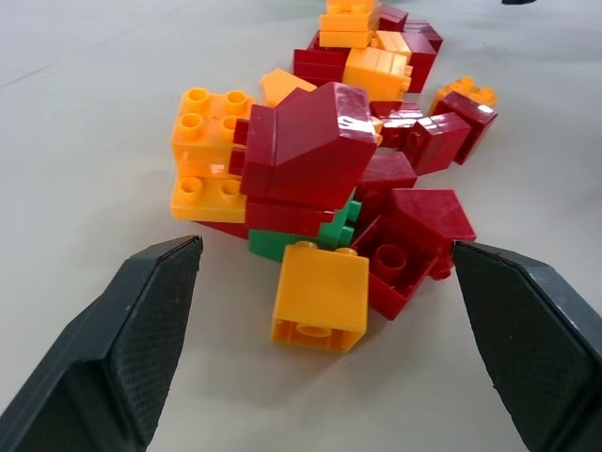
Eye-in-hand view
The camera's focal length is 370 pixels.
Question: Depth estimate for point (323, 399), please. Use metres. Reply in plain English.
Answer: The distance between the lens and point (323, 399) is 0.132 m.

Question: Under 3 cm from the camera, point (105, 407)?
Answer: no

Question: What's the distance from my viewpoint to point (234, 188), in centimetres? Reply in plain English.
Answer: From the lens, point (234, 188) is about 15.2 cm away.

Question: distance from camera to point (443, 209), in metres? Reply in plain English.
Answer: In camera coordinates, point (443, 209) has a depth of 0.156 m.

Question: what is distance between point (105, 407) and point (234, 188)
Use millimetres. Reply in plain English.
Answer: Taking depth into account, point (105, 407) and point (234, 188) are 103 mm apart.

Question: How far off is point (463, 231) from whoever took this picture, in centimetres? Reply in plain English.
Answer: Looking through the camera, point (463, 231) is about 14.9 cm away.

